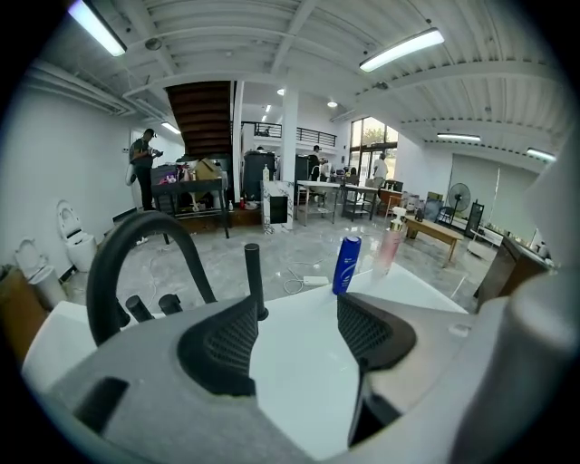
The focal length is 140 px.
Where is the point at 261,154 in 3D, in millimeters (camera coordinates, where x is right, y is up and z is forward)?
(-582, 1354, 2242)

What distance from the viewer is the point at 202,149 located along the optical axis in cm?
300.7

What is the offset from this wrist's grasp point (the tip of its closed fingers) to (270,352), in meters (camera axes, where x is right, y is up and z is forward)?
(-0.059, -0.212, 0.126)

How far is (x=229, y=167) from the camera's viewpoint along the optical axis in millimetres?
2678

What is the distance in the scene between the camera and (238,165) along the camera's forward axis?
2193 millimetres

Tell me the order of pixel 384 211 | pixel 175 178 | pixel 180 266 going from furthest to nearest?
pixel 384 211
pixel 175 178
pixel 180 266

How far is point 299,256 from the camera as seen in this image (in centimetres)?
159.3

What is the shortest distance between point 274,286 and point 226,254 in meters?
0.788

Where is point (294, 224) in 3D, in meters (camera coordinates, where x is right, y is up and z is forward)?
(0.003, 0.107, 2.609)

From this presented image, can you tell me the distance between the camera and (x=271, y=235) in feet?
6.877

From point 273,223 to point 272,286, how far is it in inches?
44.91

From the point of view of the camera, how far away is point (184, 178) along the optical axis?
1716mm

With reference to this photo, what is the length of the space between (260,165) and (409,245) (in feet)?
9.841

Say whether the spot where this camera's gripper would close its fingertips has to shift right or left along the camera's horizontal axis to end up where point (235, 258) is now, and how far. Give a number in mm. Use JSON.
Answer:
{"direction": "left", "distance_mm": 678}

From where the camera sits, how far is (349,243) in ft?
1.050

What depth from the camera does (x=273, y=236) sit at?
204.5 centimetres

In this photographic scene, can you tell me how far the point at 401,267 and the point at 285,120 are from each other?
8.595 feet

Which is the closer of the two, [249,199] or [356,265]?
[356,265]

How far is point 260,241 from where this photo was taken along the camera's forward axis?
1.890 metres

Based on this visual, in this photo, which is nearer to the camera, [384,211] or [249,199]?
[249,199]

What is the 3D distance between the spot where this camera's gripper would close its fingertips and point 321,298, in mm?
304

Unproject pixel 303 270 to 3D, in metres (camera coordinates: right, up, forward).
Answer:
(0.094, -0.418, 1.369)

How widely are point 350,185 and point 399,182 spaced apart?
3194 mm

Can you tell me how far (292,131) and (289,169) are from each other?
0.669 metres

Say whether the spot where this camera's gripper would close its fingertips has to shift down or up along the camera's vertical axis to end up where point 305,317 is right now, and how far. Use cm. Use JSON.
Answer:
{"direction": "down", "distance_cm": 17.3}

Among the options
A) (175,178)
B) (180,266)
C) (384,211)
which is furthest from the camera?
(384,211)

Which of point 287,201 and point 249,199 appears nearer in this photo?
point 287,201
